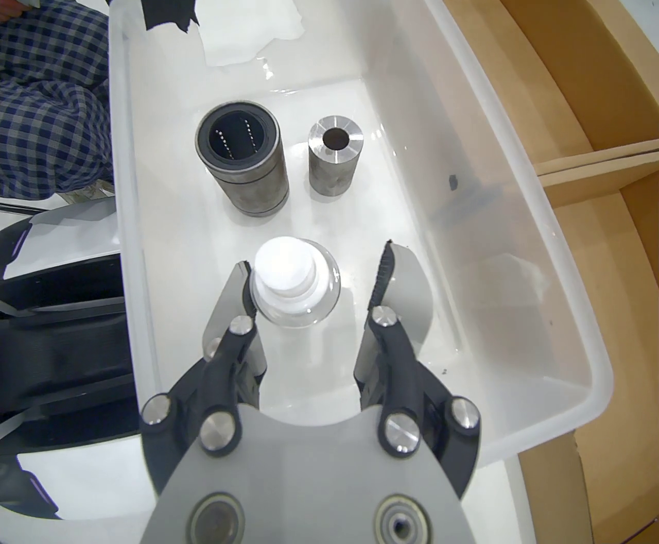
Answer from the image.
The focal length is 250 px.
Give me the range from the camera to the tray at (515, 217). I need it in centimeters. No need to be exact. 12 centimeters.
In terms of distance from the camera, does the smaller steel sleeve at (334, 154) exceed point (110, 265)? No.
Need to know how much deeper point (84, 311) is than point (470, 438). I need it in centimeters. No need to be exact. 41 centimeters.
